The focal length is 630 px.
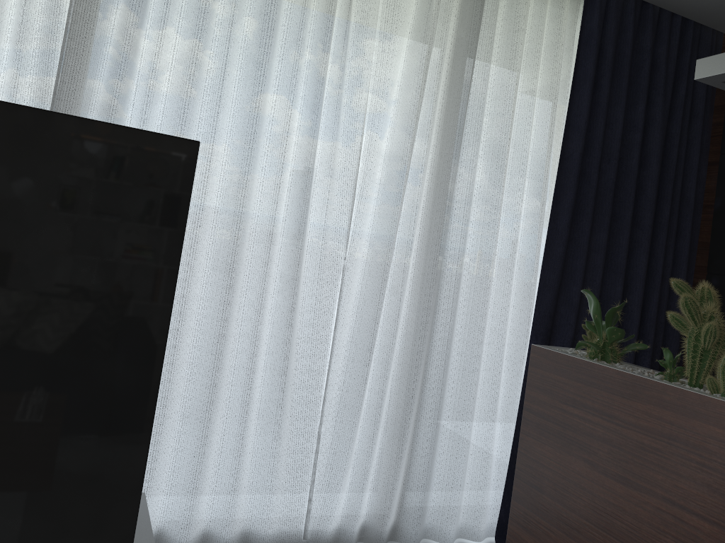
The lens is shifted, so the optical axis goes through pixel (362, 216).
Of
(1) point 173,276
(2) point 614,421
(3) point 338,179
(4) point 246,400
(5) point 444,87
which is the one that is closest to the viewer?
(1) point 173,276

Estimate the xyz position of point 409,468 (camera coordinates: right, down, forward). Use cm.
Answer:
(20, 105, 260)

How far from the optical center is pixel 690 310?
4.78 feet

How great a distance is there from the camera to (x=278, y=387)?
2.32 m

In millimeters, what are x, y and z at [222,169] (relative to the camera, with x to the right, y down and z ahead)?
(-517, -172, 2312)

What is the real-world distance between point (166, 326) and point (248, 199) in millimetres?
1383

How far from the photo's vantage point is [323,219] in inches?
94.9

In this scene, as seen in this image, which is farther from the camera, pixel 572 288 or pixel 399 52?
pixel 572 288

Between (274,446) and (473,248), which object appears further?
(473,248)

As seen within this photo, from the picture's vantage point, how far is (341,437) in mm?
2449

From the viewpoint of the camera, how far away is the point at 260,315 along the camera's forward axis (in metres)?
2.31

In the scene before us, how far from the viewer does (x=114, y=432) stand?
89cm

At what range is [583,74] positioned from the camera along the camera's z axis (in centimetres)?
286

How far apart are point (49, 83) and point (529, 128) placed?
1925mm

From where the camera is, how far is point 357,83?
2.47 metres

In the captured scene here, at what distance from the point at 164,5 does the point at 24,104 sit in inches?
22.5

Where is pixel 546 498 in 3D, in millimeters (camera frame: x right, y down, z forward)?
(518, 799, 1763)

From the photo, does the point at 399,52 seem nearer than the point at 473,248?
Yes

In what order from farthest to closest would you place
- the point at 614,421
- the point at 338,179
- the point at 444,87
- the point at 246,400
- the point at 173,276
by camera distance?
the point at 444,87 → the point at 338,179 → the point at 246,400 → the point at 614,421 → the point at 173,276

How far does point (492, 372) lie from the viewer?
2.74 meters

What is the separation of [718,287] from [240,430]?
92.1 inches

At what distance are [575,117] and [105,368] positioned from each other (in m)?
2.46

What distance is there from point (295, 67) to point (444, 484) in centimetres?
183
